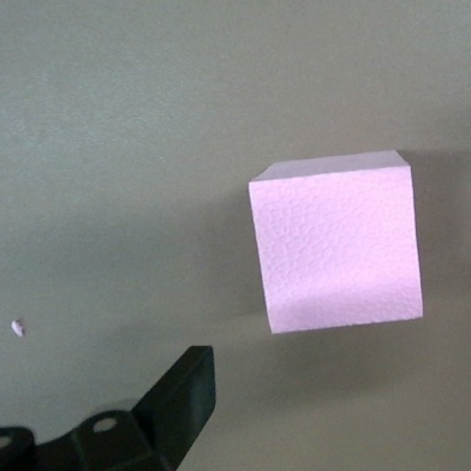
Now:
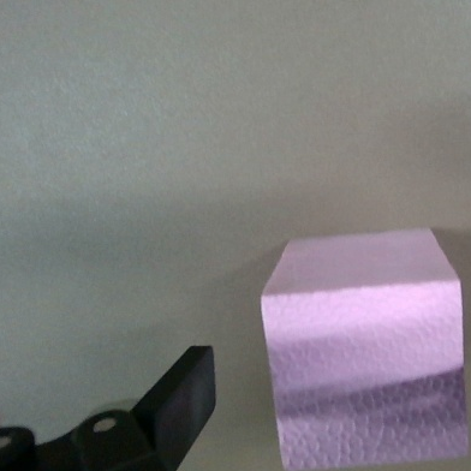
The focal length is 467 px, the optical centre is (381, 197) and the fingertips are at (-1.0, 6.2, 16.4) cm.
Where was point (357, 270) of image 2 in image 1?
[328, 167]
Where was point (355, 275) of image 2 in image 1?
[326, 169]
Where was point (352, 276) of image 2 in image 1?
[324, 169]
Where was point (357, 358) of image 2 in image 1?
[326, 233]
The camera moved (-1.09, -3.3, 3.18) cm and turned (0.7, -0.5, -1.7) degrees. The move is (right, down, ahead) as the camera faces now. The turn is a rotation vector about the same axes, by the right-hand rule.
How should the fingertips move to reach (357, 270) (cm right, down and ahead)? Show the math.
In image 1: (328, 167)
Lens distortion: small
With the camera's turn undone = (328, 167) rotated by (-0.7, 0.5, 1.7) degrees = (333, 171)
Parallax in y = 171 - 270 = -99 px
Pixels from centre = 171 - 197 = -26 px
Depth = (focal length * move down - pixels from centre * move ahead) / parallax = (467 * (-3.3) - (-26) * 3.18) / (-99) = (-1541.1 - (-82.68)) / (-99) = -1458.42 / (-99) = 14.7 cm
Right of the camera = (x - centre x) * depth / focal length = (357 - 381) * 14.7 / 467 = -0.8 cm
Down from the camera = (y - centre y) * depth / focal length = (270 - 197) * 14.7 / 467 = 2.3 cm
From the fingertips = (right, down, depth) - fingertips = (-0.8, 2.3, 14.7) - (-1.0, 6.2, 16.4) = (0.2, -3.9, -1.7) cm
Between the fingers? no
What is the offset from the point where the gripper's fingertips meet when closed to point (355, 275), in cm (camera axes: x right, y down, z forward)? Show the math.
In image 1: (326, 169)
Lens distortion: small
With the camera's turn undone = (326, 169) rotated by (-0.7, 0.5, 1.7) degrees = (331, 173)
Parallax in y = 173 - 275 = -102 px
Pixels from centre = 173 - 197 = -24 px
Depth = (focal length * move down - pixels from centre * move ahead) / parallax = (467 * (-3.3) - (-24) * 3.18) / (-102) = (-1541.1 - (-76.32)) / (-102) = -1464.78 / (-102) = 14.4 cm
Right of the camera = (x - centre x) * depth / focal length = (355 - 381) * 14.4 / 467 = -0.8 cm
Down from the camera = (y - centre y) * depth / focal length = (275 - 197) * 14.4 / 467 = 2.4 cm
From the fingertips = (right, down, depth) - fingertips = (-0.8, 2.4, 14.4) - (-1.0, 6.2, 16.4) = (0.2, -3.8, -2.0) cm
Between the fingers? no
